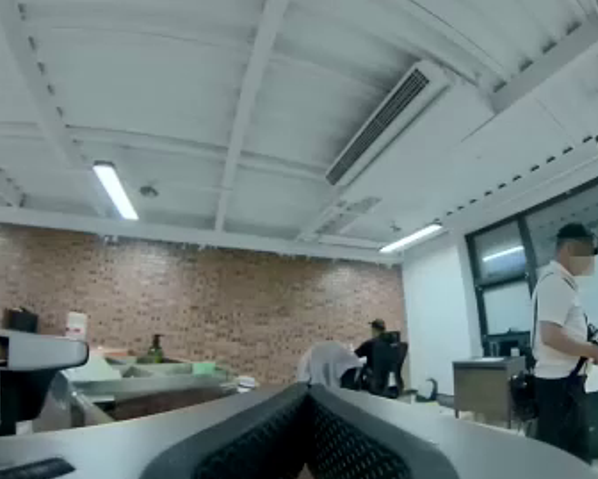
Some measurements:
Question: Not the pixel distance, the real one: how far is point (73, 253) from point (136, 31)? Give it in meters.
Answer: Approximately 4.274 meters.

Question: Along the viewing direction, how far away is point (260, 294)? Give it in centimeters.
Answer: Approximately 537.6 centimeters.

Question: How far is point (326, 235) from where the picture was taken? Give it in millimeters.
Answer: Approximately 5587 millimeters.

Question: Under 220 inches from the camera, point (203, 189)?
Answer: Yes.

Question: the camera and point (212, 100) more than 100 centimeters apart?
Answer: Yes.

